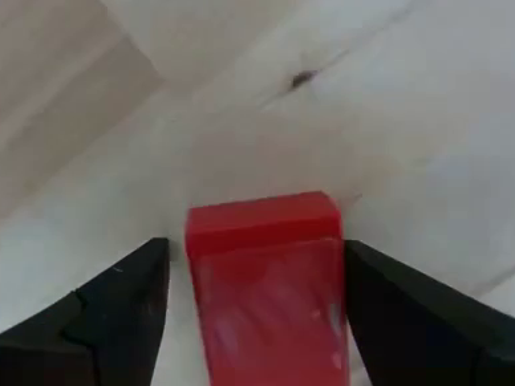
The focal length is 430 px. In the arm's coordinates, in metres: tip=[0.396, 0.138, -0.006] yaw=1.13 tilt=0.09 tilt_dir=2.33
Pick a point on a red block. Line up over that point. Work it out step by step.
Red block: at (268, 295)
Where the gripper would land: (255, 257)
Offset right in the picture ≈ 0.001 m
Offset up in the picture ≈ -0.002 m
Picture right, in the arm's axes = (cos(yaw), sin(yaw)) = (cos(1.13), sin(1.13)) = (0.427, 0.904)
Picture up, in the arm's axes = (-sin(yaw), cos(yaw)) = (-0.904, 0.427)
Move = offset right · picture right + offset up · picture up = 0.001 · (0.427, 0.904) + (-0.002) · (-0.904, 0.427) = (0.002, 0.000) m
Goal = tip + move = (0.396, 0.138) + (0.002, 0.000) = (0.398, 0.138) m
Distance to move = √(0.002² + 0.000²) = 0.002 m
Lined up already (within 0.02 m)? 0.002 < 0.02, so yes
